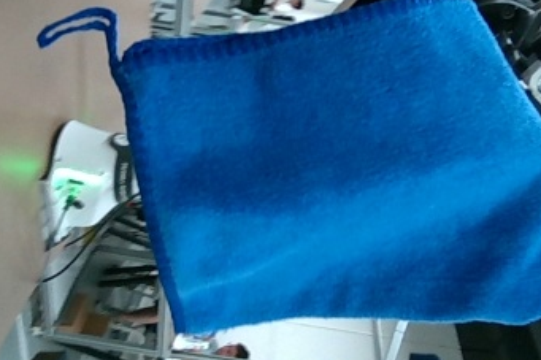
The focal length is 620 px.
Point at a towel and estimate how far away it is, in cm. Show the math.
Location: (345, 180)
Opposite edges: (302, 23), (322, 317)
Span in the image = √((322 - 302)² + (317 - 23)²) = 295 px
Physical span ≈ 13.5 cm
Depth = focal length × physical span / span in the image = 620 × 13.5 / 295 = 28.4 cm
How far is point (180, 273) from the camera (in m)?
0.27
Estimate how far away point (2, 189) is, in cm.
89.1
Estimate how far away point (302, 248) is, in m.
0.27
